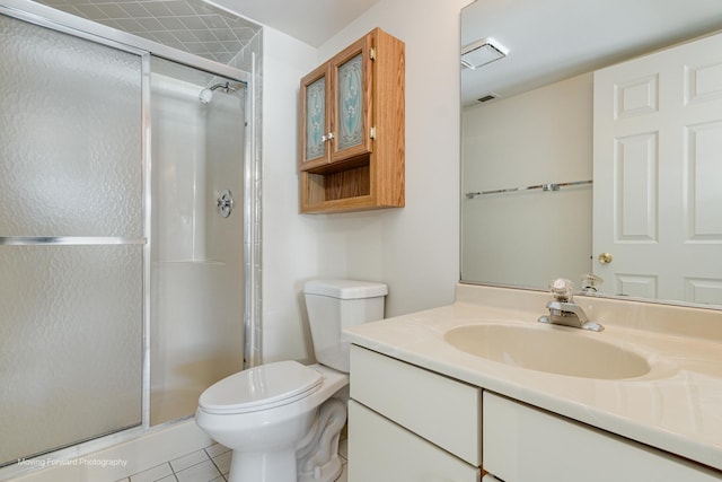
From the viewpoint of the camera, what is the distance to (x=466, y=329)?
0.95m

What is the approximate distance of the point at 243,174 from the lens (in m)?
1.87

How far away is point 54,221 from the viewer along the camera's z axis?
147cm

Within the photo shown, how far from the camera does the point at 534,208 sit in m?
1.10

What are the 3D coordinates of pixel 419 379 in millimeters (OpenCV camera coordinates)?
(120, 287, 684)

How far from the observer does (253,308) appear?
1.79m

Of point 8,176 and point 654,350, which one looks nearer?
point 654,350

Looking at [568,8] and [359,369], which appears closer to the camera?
[359,369]

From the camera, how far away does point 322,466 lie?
138 centimetres

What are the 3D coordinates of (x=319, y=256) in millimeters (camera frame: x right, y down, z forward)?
(-243, 93, 1950)

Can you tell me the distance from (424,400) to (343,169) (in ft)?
4.22

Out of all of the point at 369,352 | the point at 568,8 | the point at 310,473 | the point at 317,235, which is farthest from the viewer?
the point at 317,235

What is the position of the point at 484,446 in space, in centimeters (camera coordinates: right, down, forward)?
(22, 36, 58)

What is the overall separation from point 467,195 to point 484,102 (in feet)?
1.12

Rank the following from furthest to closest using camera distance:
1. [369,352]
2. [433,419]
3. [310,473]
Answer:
[310,473]
[369,352]
[433,419]

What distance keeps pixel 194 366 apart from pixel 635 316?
7.94ft

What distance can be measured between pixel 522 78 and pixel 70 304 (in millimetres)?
2168

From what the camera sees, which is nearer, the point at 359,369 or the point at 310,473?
the point at 359,369

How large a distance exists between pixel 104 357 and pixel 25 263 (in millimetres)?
542

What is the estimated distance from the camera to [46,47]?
145 centimetres

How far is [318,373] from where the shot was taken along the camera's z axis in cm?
134

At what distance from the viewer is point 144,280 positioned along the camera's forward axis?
5.18 ft

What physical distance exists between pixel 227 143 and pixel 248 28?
2.20 ft
